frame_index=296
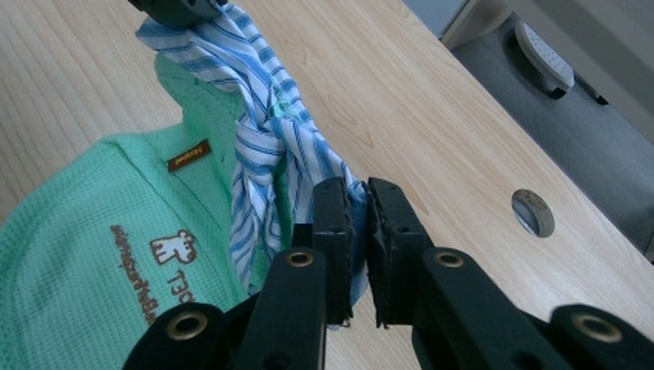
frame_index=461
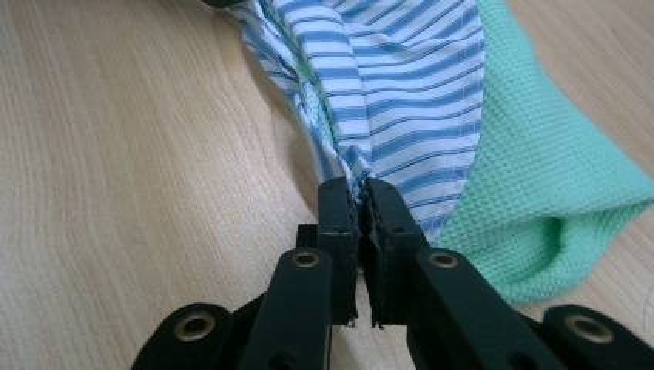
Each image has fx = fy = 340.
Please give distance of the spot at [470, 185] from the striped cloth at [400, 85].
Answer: 4.7 centimeters.
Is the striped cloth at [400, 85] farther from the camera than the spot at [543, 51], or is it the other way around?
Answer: The spot at [543, 51].
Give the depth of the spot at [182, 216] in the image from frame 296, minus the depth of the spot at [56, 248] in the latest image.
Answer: 10.1 centimeters.
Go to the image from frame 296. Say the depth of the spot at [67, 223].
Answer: 18.4 centimeters.
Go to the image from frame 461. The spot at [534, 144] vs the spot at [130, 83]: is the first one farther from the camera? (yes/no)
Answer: No.
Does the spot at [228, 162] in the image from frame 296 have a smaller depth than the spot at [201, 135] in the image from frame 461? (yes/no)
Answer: No.
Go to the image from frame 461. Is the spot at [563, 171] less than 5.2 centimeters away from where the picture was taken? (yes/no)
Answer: No.
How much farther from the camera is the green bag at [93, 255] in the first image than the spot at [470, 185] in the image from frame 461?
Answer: 7.9 centimeters.
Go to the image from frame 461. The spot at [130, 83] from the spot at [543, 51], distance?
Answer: 21.5 centimeters.
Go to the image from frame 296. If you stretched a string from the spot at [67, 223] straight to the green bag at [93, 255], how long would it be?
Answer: 2.4 centimeters.
